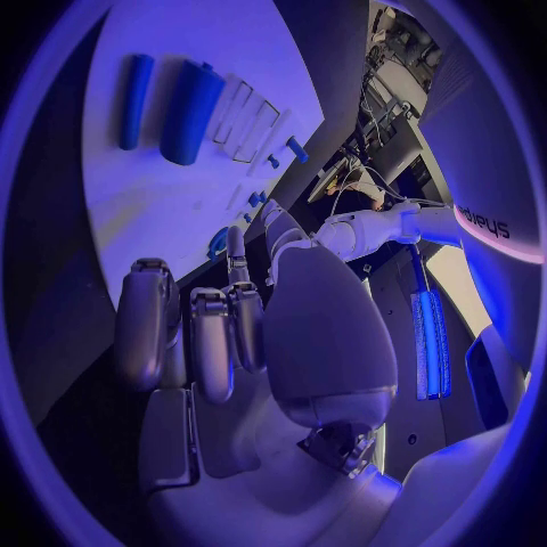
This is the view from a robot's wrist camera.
Prompt: Report the point-to-point distance between the wider block near (x=190, y=112) and the spot at pixel (x=401, y=351). Round it.
Response: Around 93 in.

Prompt: Checking: how far is the wider block near (x=190, y=112) from my camera right now? Round it.
Response: It's 3 in away.

Prompt: how far away is the spot at pixel (x=226, y=168) from the camera in this shot
Round it.
Response: Roughly 7 in from the viewpoint.

Prompt: Which lies at the greater depth: the spot at pixel (x=401, y=351) or the spot at pixel (x=321, y=154)?
Response: That would be the spot at pixel (x=401, y=351).

Prompt: What is the distance between the camera and the spot at pixel (x=196, y=138)? Round it.
Response: Approximately 3 in.

